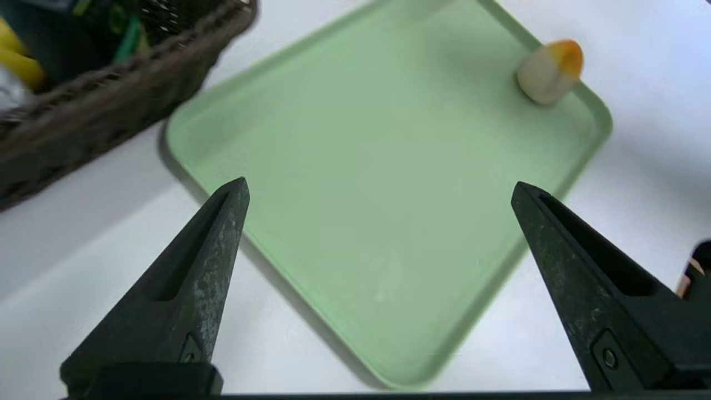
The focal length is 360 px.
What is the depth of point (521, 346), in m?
0.28
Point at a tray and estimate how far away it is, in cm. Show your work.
Pixel: (361, 166)
Edges: (303, 39), (514, 266)
Apparent size = √((514 − 303)² + (266 − 39)²) = 310 px
Actual size ≈ 27.1 cm
Depth = focal length × actual size / apparent size = 360 × 27.1 / 310 = 31.5 cm
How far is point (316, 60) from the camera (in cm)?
32.5
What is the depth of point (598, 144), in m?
0.37
